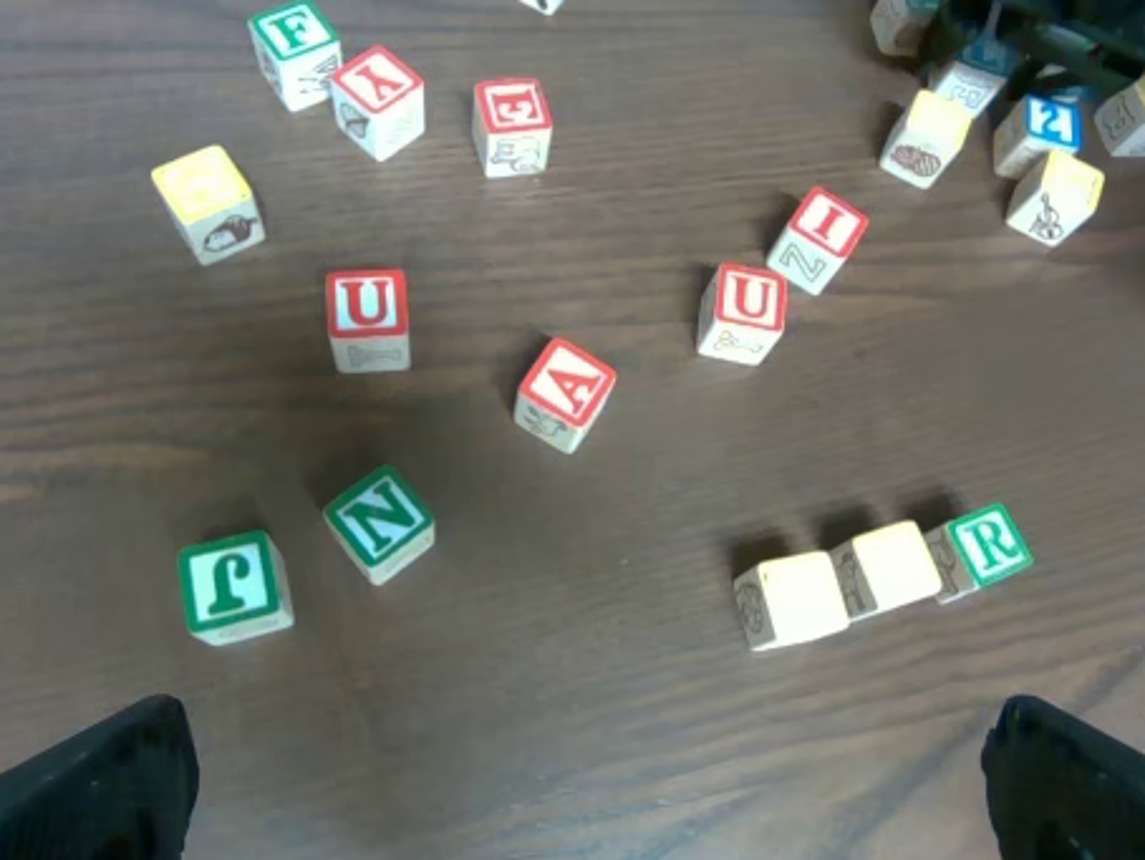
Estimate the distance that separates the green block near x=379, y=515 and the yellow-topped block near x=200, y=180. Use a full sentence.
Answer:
The distance separating the green block near x=379, y=515 and the yellow-topped block near x=200, y=180 is roughly 15.7 cm.
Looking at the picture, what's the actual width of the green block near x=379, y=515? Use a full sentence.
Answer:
The estimated width of the green block near x=379, y=515 is 3.1 cm.
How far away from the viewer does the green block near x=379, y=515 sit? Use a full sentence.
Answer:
The green block near x=379, y=515 has a depth from the camera of 28.9 cm.
